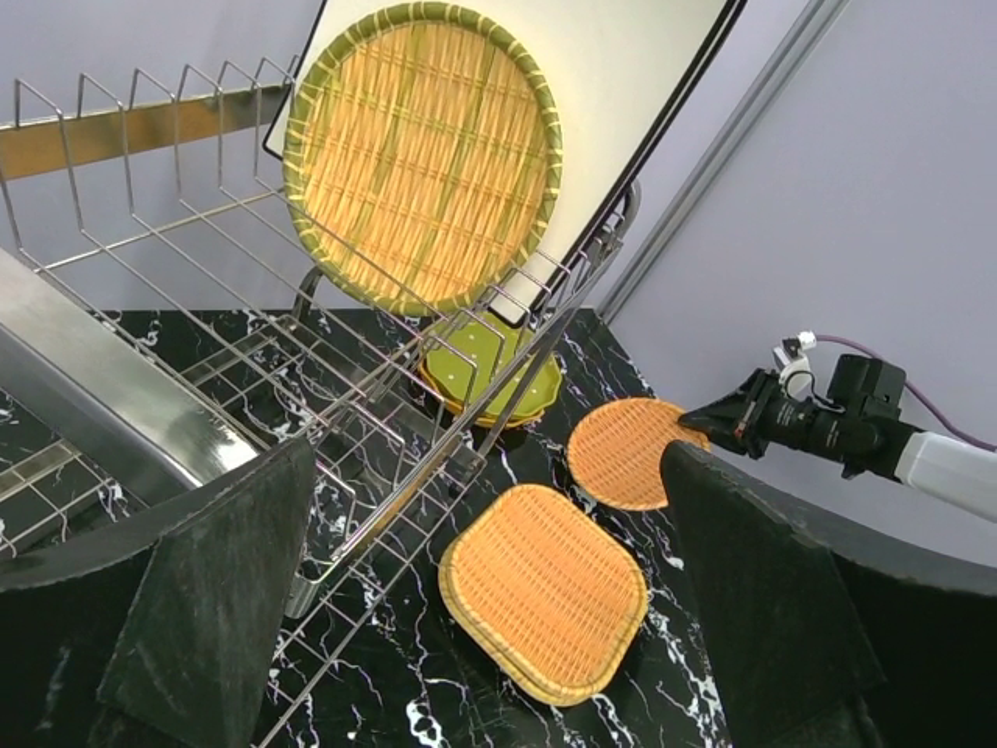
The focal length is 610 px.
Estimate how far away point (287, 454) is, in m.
0.13
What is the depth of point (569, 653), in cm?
59.3
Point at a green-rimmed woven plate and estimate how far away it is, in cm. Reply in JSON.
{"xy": [444, 366], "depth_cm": 80.7}
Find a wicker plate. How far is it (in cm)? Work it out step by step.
Pixel: (424, 139)
Edges: (307, 248), (537, 64)
Apparent size = sqrt((537 - 307)^2 + (248 - 64)^2) = 295 px
Actual size: about 17.7 cm
Depth = focal length * actual size / apparent size = 610 * 17.7 / 295 = 36.6 cm
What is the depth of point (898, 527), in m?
0.75
